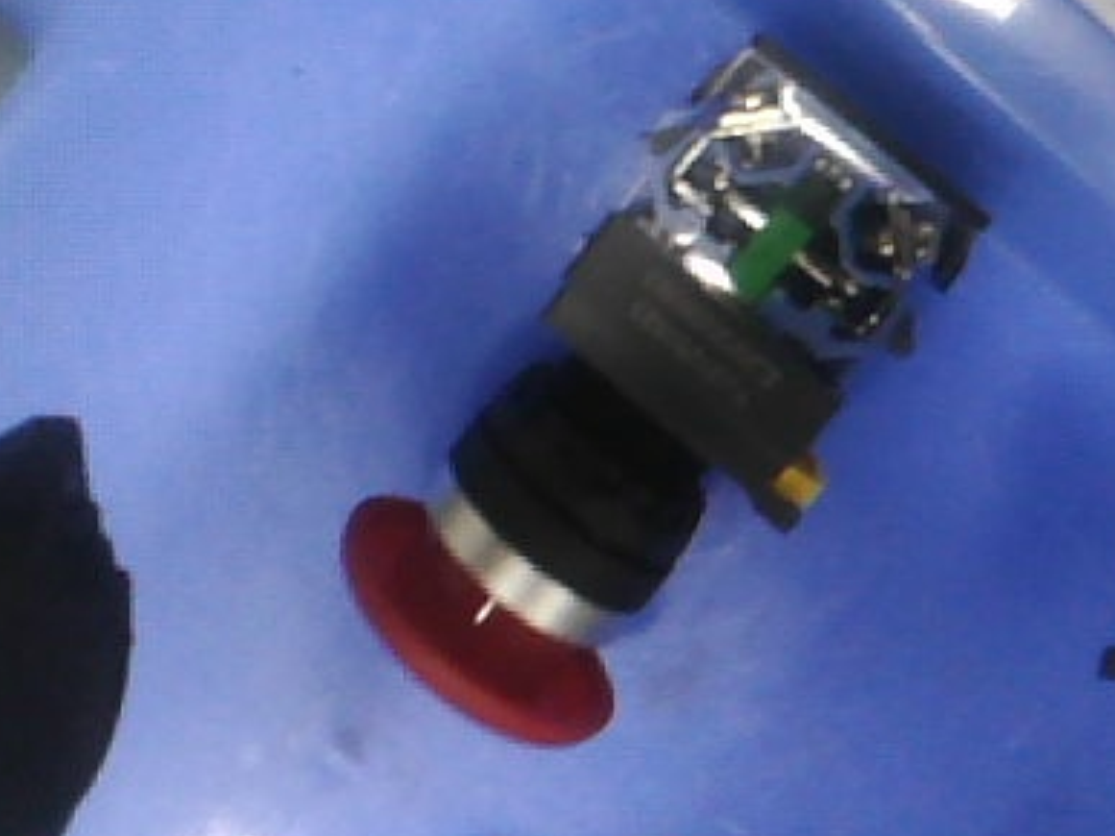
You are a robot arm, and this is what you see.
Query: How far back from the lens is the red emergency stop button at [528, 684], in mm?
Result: 152 millimetres
